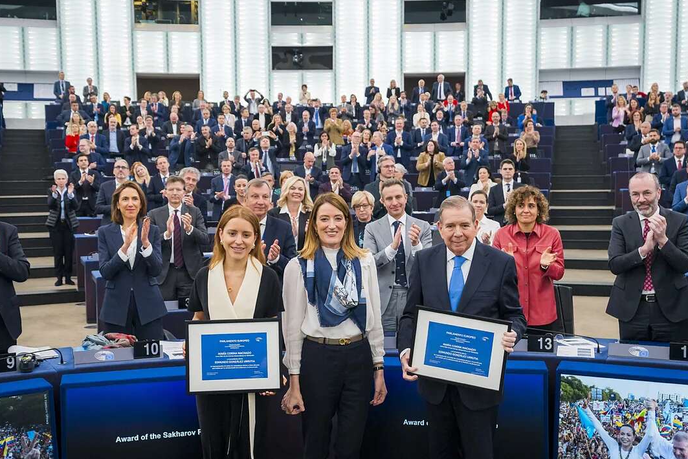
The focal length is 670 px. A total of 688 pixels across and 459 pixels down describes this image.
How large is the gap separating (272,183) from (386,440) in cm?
502

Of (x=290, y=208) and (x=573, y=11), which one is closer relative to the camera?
(x=290, y=208)

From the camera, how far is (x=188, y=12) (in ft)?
68.0

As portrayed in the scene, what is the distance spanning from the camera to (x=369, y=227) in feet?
13.8

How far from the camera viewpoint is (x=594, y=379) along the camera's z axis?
2.96 meters

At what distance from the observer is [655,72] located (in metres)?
20.0

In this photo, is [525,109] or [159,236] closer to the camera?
[159,236]

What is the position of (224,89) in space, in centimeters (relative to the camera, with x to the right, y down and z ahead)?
(-373, -438, 2087)

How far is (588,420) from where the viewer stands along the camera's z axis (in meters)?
2.95

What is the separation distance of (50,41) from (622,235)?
1997 cm

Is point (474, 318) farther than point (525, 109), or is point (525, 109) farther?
point (525, 109)

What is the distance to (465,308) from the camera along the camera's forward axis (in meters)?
2.65

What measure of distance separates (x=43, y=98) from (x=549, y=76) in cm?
1565

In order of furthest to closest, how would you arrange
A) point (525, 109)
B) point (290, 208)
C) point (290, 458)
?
1. point (525, 109)
2. point (290, 208)
3. point (290, 458)

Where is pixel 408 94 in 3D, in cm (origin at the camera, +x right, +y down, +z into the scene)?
(205, -432, 2140)

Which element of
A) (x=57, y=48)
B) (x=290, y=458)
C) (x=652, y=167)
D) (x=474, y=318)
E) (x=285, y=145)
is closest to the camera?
(x=474, y=318)

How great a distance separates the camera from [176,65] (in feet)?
68.3

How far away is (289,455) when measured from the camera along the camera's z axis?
3504mm

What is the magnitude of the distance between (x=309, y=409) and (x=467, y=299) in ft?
2.58

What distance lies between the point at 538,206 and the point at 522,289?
47 centimetres

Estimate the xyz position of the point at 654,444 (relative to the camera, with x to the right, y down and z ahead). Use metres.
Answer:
(1.31, 0.90, 2.82)

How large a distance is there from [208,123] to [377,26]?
940 centimetres

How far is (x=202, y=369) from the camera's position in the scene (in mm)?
2682
